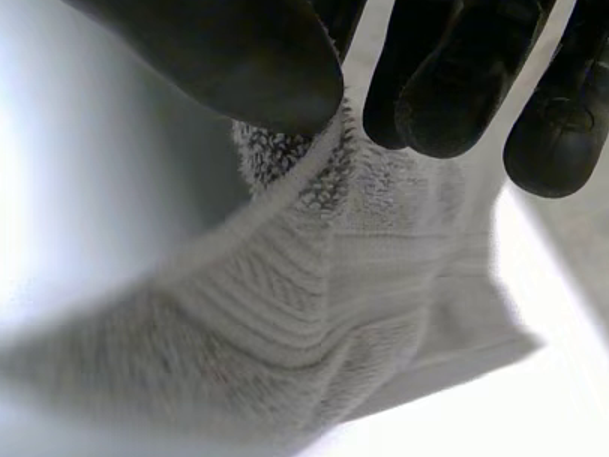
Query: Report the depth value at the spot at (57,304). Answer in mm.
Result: Close to 392 mm.
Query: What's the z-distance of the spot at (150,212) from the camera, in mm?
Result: 454 mm or so.
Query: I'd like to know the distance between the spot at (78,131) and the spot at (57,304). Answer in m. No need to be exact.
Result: Around 0.13 m, point to point.
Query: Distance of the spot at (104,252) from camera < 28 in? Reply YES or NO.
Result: YES
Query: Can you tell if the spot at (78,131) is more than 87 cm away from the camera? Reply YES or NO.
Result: NO
